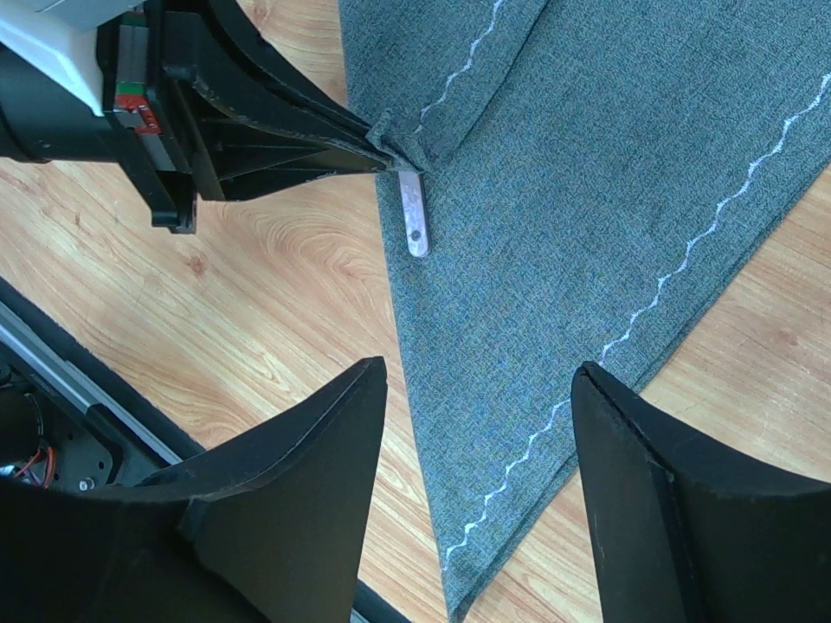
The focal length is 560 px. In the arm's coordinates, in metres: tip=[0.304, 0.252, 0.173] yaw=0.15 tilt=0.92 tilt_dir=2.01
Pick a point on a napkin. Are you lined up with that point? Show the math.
Napkin: at (607, 195)
Going straight down, the gripper lands at: (583, 337)
Offset right in the image ≈ 0.013 m
Offset up in the image ≈ 0.073 m
Image right, in the arm's axes = (cos(yaw), sin(yaw)) = (cos(0.15), sin(0.15)) = (0.989, 0.149)
Image up, in the arm's axes = (-sin(yaw), cos(yaw)) = (-0.149, 0.989)
Move = offset right × image right + offset up × image up = 0.013 × (0.989, 0.149) + 0.073 × (-0.149, 0.989) = (0.002, 0.074) m
New position = tip + move = (0.304, 0.252) + (0.002, 0.074) = (0.306, 0.326) m
Distance to move = √(0.002² + 0.074²) = 0.074 m
Lined up (within 0.02 m)? 0.074 ≥ 0.02, so no
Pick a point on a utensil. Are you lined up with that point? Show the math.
Utensil: at (415, 215)
Going straight down, the gripper lands at: (583, 337)
Offset right in the image ≈ -0.095 m
Offset up in the image ≈ 0.070 m
Image right, in the arm's axes = (cos(yaw), sin(yaw)) = (cos(0.15), sin(0.15)) = (0.989, 0.149)
Image up, in the arm's axes = (-sin(yaw), cos(yaw)) = (-0.149, 0.989)
Move = offset right × image right + offset up × image up = -0.095 × (0.989, 0.149) + 0.070 × (-0.149, 0.989) = (-0.104, 0.055) m
New position = tip + move = (0.304, 0.252) + (-0.104, 0.055) = (0.200, 0.307) m
Distance to move = √((-0.104)² + 0.055²) = 0.118 m
Lined up (within 0.02 m)? 0.118 ≥ 0.02, so no
